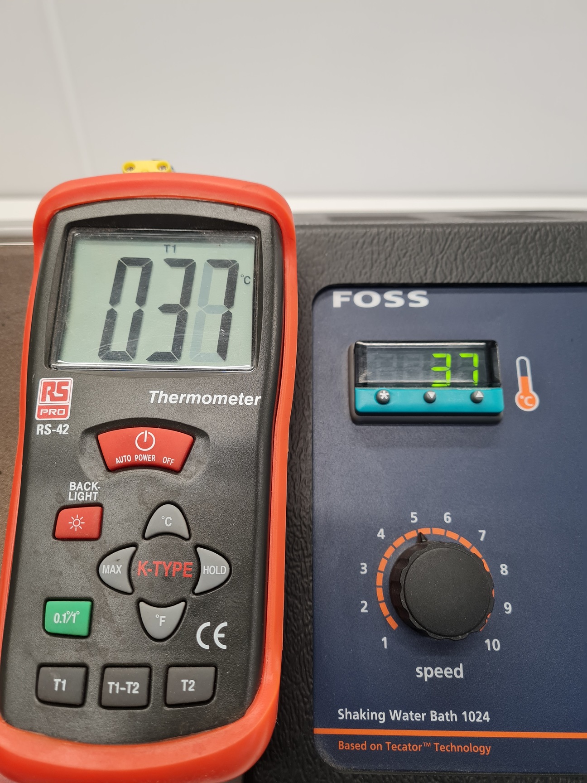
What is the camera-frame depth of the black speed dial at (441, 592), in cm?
17.2
